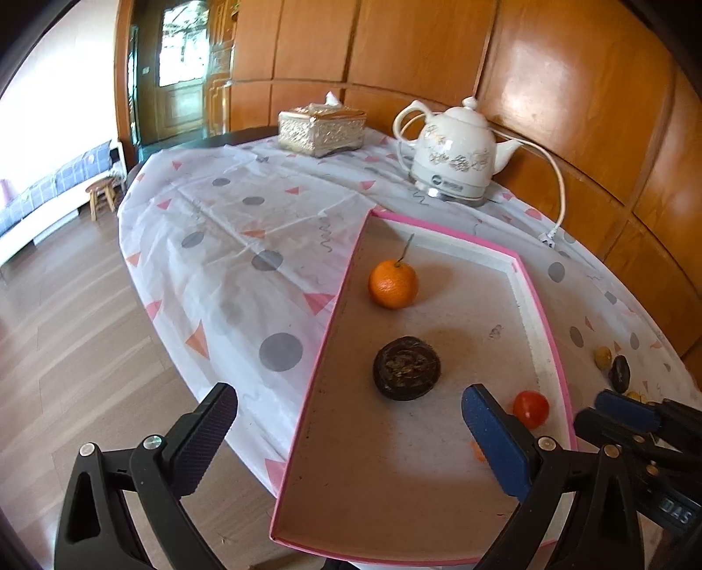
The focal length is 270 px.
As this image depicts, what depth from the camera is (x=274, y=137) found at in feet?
1.945

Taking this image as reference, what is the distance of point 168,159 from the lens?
383mm

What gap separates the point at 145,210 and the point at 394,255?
365 millimetres

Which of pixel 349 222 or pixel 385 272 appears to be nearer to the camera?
pixel 385 272

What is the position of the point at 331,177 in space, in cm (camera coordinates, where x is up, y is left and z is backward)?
(21.7, 2.8, -42.1)

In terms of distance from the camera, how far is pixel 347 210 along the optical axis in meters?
0.337

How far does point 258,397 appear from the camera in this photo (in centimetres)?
17.0

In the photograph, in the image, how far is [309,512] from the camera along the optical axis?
113 millimetres

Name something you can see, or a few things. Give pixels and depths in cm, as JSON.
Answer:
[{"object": "dark round fruit", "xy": [407, 368], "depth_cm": 15.9}, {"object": "white kettle", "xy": [456, 158], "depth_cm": 36.8}, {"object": "tissue box", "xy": [323, 128], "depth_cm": 45.4}, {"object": "red tomato", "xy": [531, 409], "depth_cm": 14.8}, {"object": "pink-rimmed tray", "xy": [539, 318], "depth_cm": 21.0}]

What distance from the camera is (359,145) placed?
1.844 ft

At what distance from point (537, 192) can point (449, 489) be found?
1.835ft

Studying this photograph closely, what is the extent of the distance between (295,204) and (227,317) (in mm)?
201

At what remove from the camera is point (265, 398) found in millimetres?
168

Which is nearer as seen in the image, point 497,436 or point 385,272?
point 497,436

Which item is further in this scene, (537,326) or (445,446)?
(537,326)

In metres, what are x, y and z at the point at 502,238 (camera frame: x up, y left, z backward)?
(0.095, -0.219, -0.332)

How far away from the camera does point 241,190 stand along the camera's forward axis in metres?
0.356

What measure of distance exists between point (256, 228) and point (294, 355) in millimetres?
174
